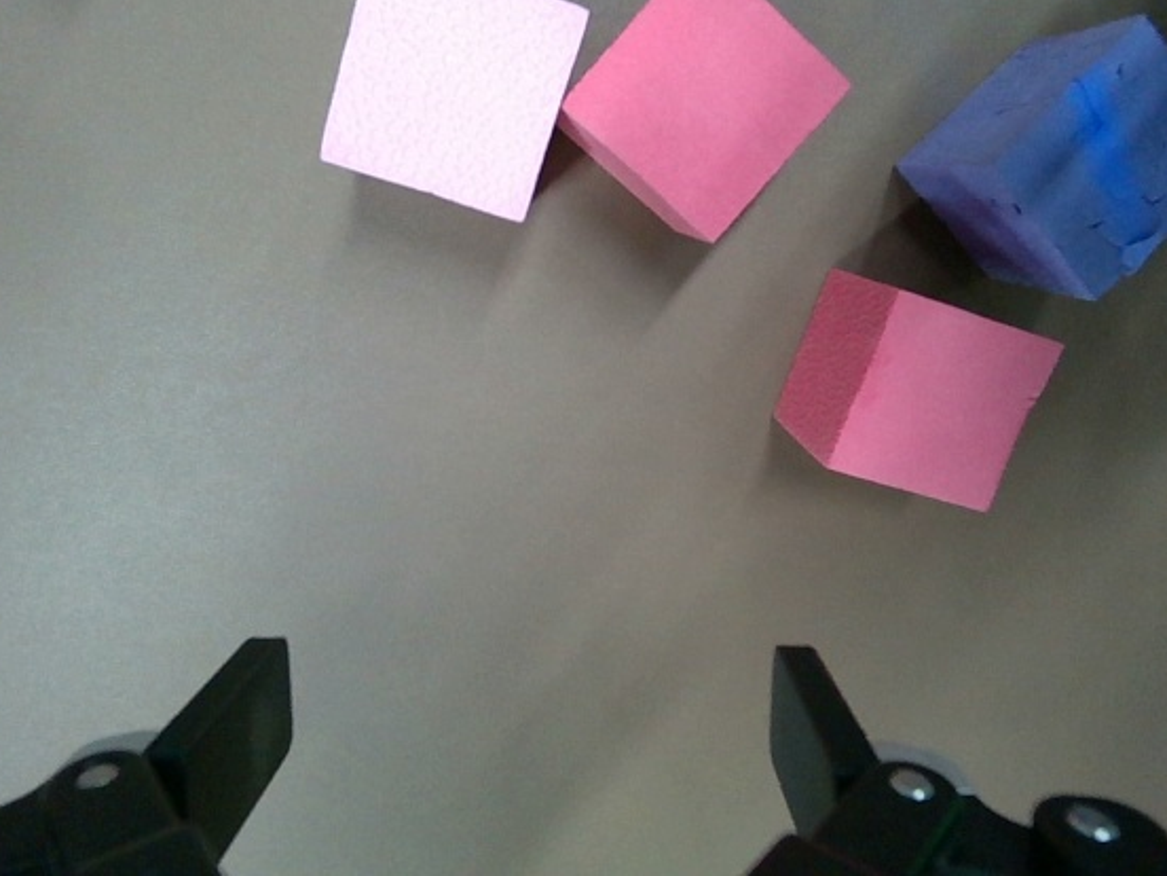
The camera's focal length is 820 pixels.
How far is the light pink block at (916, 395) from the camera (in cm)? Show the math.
Actual size ≈ 7.8 cm
Endpoints: (798, 356), (1020, 430)
Size in the image = √((1020 − 798)² + (430 − 356)²) = 234 px
Depth = focal length × actual size ÷ size in the image = 820 × 7.8 ÷ 234 = 27.3 cm
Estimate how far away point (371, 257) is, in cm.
29.1
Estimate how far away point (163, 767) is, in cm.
11.5
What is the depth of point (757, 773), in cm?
35.8
